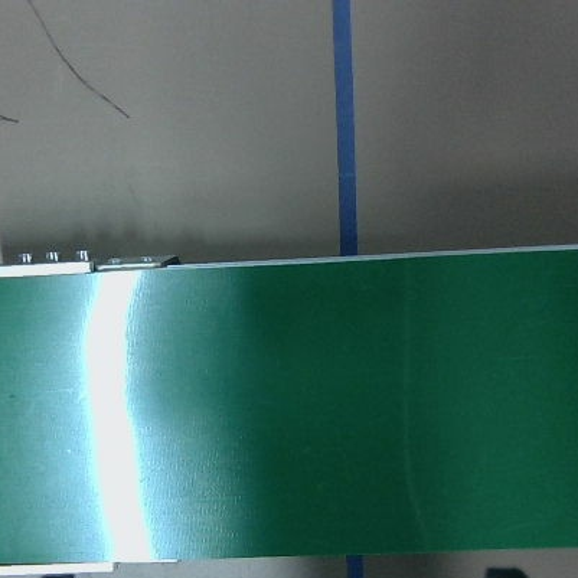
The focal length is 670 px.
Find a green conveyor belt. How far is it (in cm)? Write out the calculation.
Location: (451, 402)
Edges: (310, 262), (321, 554)
Size in pixels = √((321 - 310)² + (554 - 262)²) = 292 px
True size ≈ 14.9 cm
Depth = focal length · true size / size in pixels = 670 · 14.9 / 292 = 34.2 cm
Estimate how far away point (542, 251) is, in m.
0.320
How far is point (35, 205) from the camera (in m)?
0.391
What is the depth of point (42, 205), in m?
0.391
